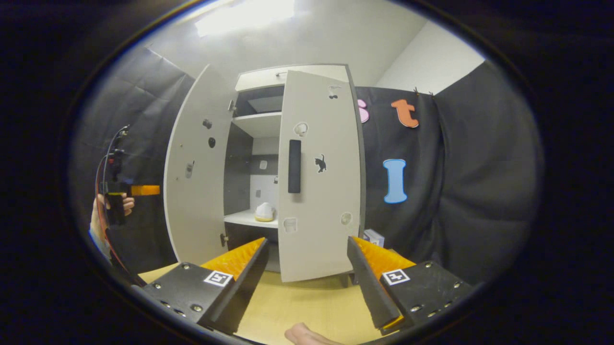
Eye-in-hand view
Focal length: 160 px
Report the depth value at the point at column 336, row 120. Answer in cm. Maybe 46.8 cm.
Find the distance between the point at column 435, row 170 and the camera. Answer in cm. The camera is 81.8 cm from the point at column 435, row 170.
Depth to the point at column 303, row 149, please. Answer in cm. Its depth is about 42.5 cm.
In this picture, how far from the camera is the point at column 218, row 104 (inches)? Approximately 16.7 in.
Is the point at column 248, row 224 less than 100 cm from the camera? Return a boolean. True
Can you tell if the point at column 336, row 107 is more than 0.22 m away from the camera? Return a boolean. True
